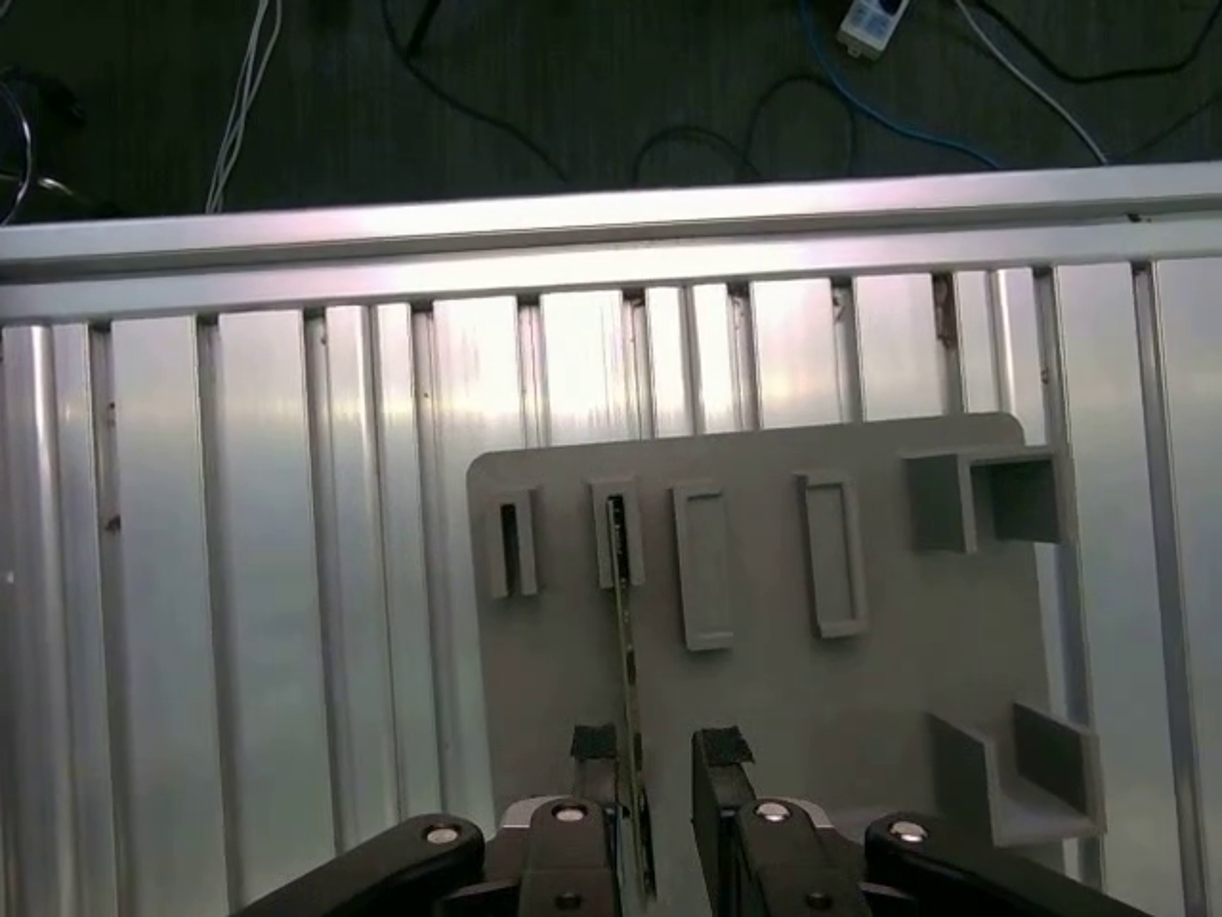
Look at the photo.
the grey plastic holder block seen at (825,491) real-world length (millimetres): 58
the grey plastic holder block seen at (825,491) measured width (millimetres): 19
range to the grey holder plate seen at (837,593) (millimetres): 267
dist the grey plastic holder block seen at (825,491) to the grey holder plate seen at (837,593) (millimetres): 36
